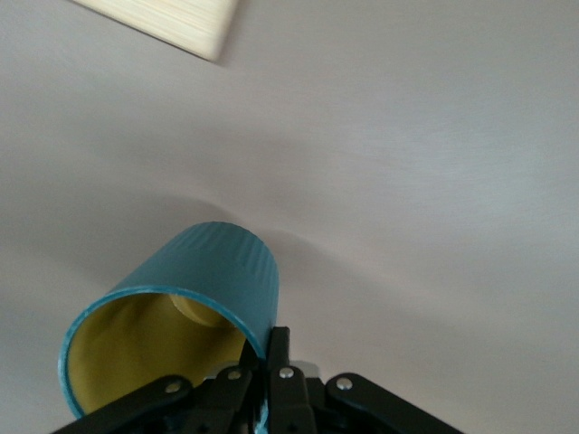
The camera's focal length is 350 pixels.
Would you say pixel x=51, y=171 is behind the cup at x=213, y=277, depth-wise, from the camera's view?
Yes
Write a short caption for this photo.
A blue cup with a yellow inside lies tipped over by a black robot gripper.
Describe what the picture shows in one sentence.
A blue cup with a yellow interior lies on its side on a pale grey surface beside black gripper fingers, with the corner of a light wood-coloured object at the top edge.
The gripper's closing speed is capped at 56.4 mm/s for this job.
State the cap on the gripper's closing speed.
56.4 mm/s
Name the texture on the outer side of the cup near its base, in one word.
Ridged
